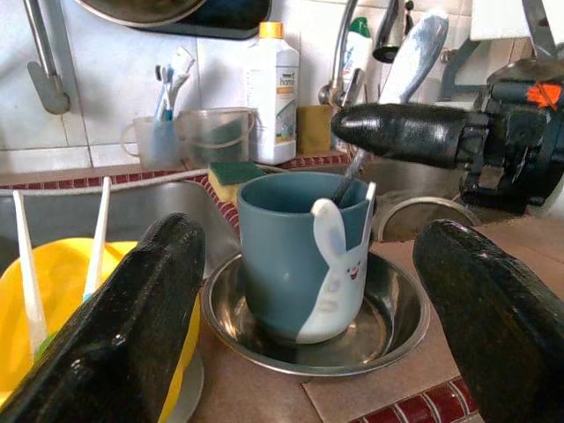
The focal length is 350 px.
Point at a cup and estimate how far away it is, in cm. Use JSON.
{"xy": [304, 246], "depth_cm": 19.1}
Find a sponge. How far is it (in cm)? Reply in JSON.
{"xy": [227, 175], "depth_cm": 47.8}
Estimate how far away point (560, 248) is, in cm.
36.3
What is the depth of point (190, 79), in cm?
61.2
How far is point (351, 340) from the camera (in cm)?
22.6
